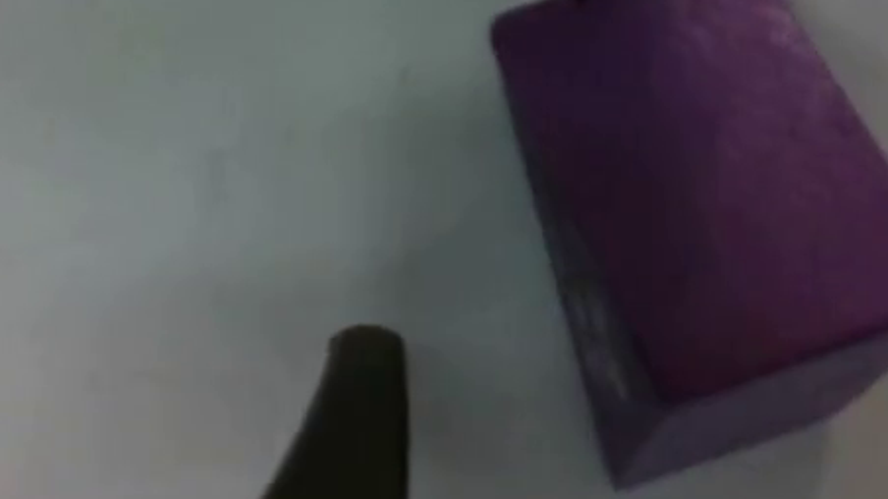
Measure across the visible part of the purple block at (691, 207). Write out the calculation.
Physical size ≈ 3.4 cm
Endpoints: (549, 256), (877, 145)
Size in the image = √((877 − 549)² + (256 − 145)²) = 346 px
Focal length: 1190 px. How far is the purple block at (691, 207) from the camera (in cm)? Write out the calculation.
Depth = focal length × physical size ÷ size in the image = 1190 × 3.4 ÷ 346 = 11.7 cm
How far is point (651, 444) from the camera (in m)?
0.115
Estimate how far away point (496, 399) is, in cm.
13.8
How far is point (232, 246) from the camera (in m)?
0.129
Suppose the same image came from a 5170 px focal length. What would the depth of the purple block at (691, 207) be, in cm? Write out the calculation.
Depth = focal length × physical size ÷ size in the image = 5170 × 3.4 ÷ 346 = 50.8 cm
